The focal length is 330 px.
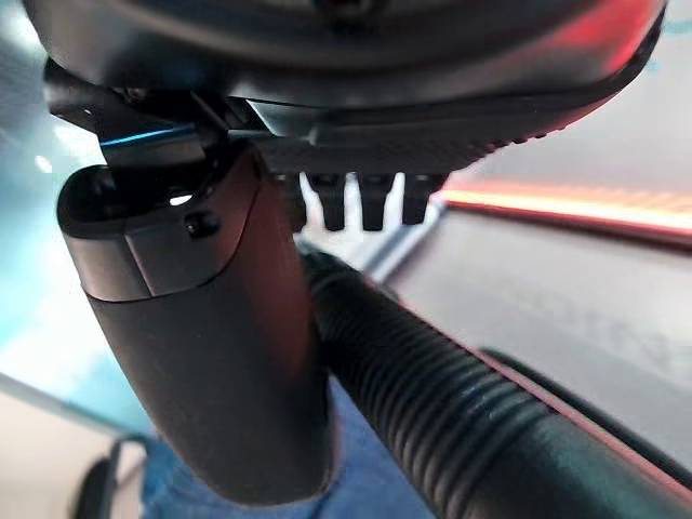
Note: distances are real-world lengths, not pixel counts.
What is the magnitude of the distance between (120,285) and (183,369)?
0.020 metres

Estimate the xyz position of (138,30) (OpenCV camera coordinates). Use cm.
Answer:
(-2.6, -3.1, 4.1)

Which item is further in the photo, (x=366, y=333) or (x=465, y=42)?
(x=366, y=333)

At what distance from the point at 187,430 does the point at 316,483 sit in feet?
0.135

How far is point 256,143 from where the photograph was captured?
0.223 ft

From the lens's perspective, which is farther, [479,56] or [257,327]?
[257,327]

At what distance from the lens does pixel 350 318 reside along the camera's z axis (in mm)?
86

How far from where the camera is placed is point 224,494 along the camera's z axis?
0.085m

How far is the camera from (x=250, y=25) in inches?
1.60

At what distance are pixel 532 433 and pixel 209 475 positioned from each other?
0.240 feet

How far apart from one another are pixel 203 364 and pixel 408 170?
0.216ft

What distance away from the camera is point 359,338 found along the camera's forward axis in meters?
0.081

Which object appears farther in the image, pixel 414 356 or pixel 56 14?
pixel 414 356

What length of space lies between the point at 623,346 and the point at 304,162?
27.16 inches

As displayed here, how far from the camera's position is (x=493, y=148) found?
7.1 cm

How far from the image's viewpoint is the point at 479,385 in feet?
0.203

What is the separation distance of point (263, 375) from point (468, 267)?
36.08 inches

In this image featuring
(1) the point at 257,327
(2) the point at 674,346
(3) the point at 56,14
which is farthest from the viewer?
(2) the point at 674,346

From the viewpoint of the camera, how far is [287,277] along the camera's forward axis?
7.3cm

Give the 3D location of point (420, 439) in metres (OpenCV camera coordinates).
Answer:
(0.014, 0.032, 0.061)

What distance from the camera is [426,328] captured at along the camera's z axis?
0.080 metres

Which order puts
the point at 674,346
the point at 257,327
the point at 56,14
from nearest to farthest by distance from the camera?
the point at 56,14
the point at 257,327
the point at 674,346

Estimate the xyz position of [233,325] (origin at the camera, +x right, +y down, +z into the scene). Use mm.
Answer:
(-22, 11, 63)
